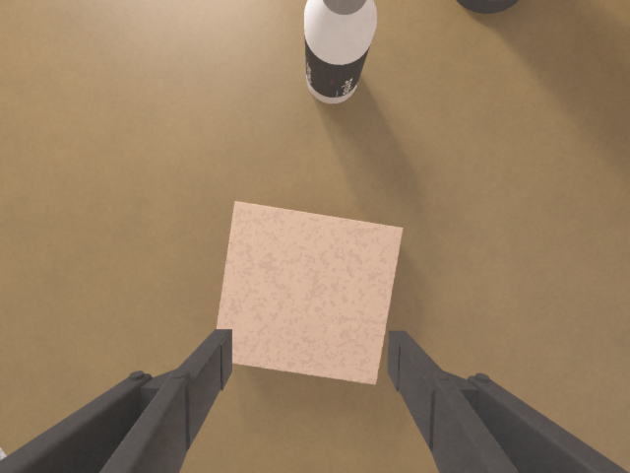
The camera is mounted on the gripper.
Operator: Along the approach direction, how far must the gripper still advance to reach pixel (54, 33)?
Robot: approximately 15.4 centimeters
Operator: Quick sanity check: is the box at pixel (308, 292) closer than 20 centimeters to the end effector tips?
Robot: yep
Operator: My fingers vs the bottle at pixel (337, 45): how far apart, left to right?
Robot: right by 1.9 centimeters
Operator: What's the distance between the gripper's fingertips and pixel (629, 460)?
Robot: approximately 41.6 centimeters
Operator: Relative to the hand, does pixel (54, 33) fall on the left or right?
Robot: left
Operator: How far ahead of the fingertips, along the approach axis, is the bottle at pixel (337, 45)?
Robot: approximately 5.7 centimeters
